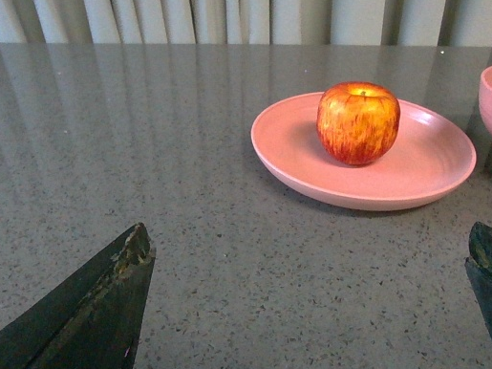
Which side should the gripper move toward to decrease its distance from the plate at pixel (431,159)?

Right.

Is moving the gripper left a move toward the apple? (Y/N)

N.

